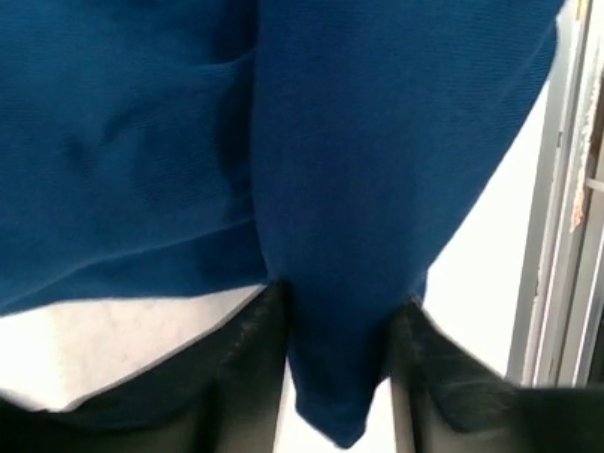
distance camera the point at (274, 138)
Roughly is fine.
12 cm
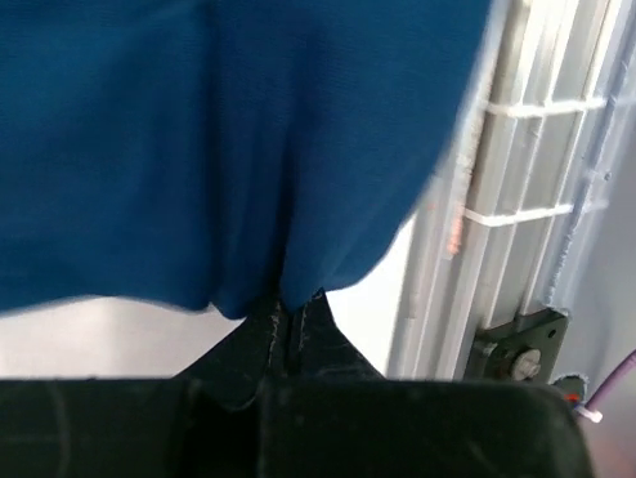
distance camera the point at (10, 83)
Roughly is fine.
10 cm
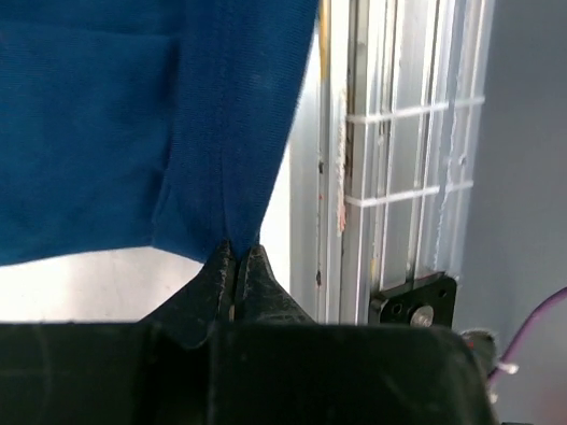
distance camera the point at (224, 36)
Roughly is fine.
13 cm
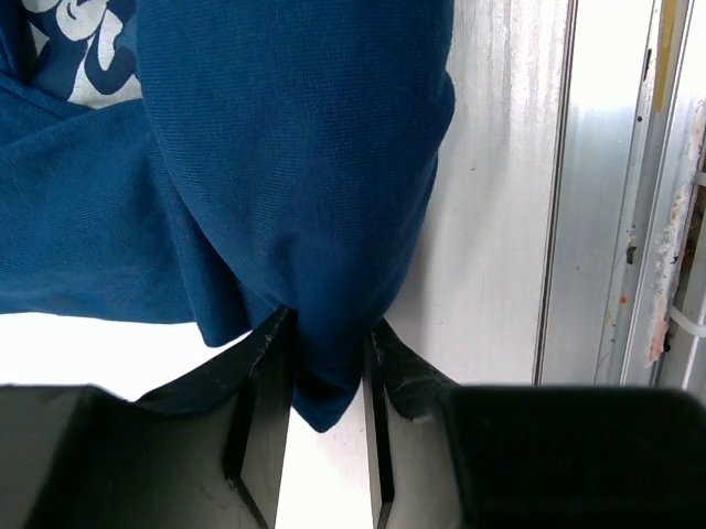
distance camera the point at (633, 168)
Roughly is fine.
14 cm
